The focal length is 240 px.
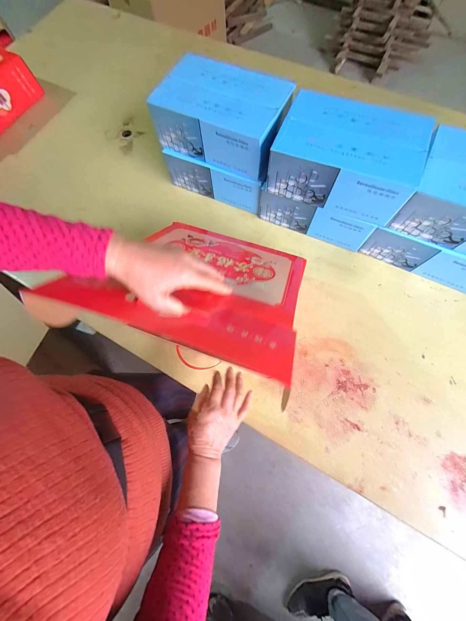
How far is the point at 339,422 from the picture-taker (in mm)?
539

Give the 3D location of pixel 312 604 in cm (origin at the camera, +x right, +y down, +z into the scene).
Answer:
(31.0, 114.4, 92.1)

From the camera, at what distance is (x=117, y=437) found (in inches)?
11.71

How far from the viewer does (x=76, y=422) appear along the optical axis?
0.800 ft

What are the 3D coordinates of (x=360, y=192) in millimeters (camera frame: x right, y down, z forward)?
(269, -249, 499)

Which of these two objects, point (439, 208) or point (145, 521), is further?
point (439, 208)

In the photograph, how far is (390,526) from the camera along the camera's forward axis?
100.6 cm

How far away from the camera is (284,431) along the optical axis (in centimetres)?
54.3

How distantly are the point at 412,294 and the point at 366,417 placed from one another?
33.6 cm

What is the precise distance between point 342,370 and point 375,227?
13.82 inches

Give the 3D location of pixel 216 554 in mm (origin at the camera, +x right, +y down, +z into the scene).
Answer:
(-69, 1042, 1011)

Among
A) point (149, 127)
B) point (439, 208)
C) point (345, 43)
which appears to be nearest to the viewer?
point (439, 208)

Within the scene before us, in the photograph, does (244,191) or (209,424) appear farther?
(244,191)

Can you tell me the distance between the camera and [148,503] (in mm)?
298

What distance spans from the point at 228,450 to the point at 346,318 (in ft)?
2.854

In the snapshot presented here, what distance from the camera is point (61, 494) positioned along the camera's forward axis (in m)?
0.188

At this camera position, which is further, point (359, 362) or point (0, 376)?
point (359, 362)

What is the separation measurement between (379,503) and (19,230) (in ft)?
2.489

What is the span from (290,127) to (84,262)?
0.505 m

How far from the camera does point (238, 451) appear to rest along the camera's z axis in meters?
1.118

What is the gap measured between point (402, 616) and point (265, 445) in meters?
0.750

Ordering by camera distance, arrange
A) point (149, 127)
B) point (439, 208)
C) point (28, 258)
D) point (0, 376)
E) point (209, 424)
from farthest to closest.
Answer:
point (149, 127) > point (439, 208) > point (209, 424) > point (28, 258) > point (0, 376)

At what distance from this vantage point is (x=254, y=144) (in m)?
0.525
